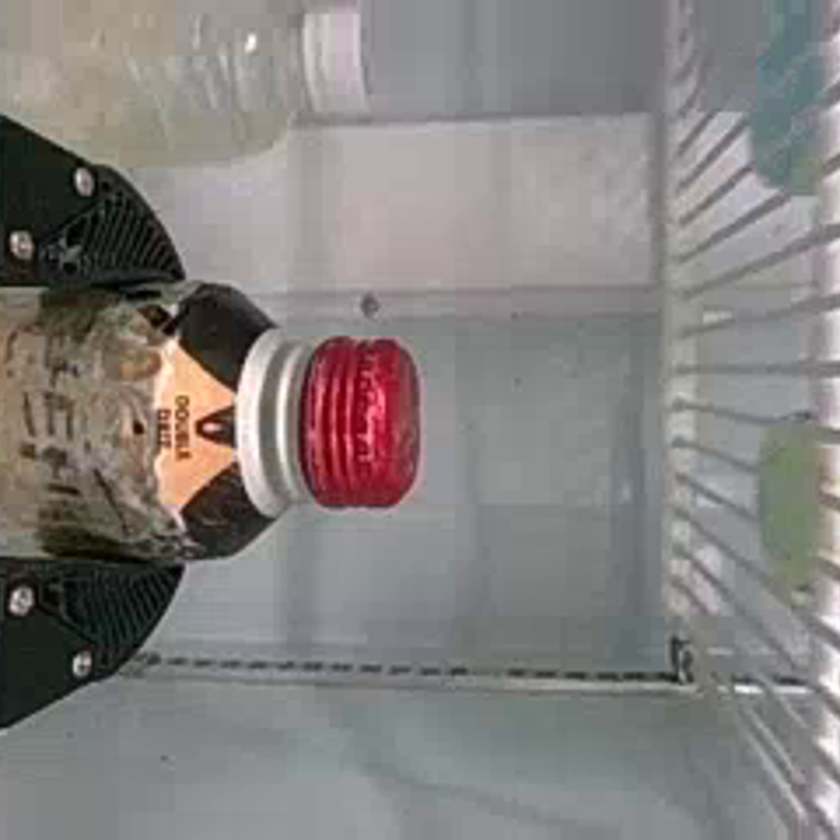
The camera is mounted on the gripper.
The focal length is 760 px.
Q: How wide should I open the fingers to get around the red cap (inches)? Leave out the unit.
A: 1.0
Q: How long is the red cap physically (inches)? Leave out the unit.
A: 1.4
Q: For this image, determine the depth of the bottle seen at (64, 425). [inches] Leave out the unit.
A: 6.2
Q: What is the depth value of the red cap (inches)? Leave out the unit.
A: 6.3
